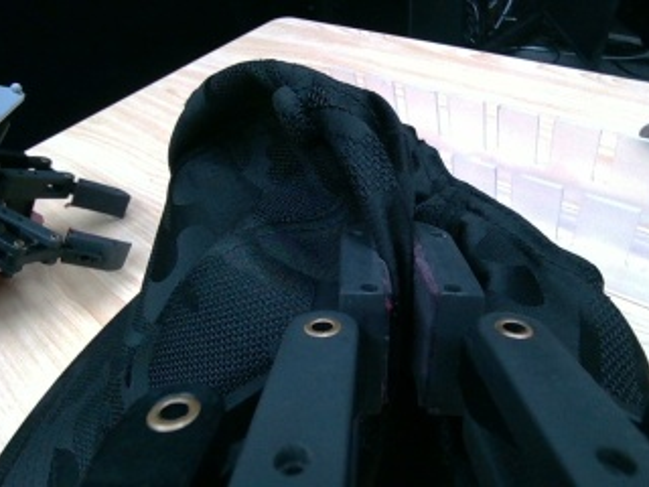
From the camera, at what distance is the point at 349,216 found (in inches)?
3.91

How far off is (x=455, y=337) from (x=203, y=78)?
568 mm

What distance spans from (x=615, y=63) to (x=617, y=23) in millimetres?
183

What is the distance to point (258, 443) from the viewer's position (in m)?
0.050

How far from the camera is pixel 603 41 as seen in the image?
132.4 centimetres

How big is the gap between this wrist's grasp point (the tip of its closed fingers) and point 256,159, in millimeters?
46

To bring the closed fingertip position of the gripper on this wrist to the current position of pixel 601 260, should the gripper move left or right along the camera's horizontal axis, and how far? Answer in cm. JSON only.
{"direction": "right", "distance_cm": 14.0}

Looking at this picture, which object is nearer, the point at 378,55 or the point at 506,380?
the point at 506,380

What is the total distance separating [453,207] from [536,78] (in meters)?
0.395

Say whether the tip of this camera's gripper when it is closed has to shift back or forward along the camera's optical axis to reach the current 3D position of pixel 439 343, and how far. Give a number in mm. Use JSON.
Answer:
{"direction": "back", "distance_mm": 34}

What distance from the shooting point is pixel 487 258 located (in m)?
0.098

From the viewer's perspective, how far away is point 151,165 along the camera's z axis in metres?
0.444

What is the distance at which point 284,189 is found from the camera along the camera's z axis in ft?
0.363

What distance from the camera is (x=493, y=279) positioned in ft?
0.307

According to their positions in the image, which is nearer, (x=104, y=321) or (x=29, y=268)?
(x=104, y=321)

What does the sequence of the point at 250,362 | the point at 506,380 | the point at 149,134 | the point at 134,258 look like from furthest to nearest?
the point at 149,134, the point at 134,258, the point at 250,362, the point at 506,380

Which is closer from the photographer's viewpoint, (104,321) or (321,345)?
(321,345)

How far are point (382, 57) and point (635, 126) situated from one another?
287 millimetres

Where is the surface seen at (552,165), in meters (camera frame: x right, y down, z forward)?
(0.158, -0.054, 0.293)

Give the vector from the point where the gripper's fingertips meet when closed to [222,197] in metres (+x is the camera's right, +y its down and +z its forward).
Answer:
(-0.045, -0.019, 0.011)

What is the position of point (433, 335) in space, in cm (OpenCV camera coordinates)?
(1.9, 1.6, 7.8)

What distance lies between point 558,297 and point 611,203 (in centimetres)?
16.1

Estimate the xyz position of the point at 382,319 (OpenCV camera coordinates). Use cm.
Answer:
(1.0, 1.4, 7.8)

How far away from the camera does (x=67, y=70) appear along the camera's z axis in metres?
0.970

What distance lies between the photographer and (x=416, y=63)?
19.68 inches

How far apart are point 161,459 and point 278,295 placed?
0.041 metres

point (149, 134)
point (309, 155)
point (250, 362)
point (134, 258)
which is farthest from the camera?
point (149, 134)
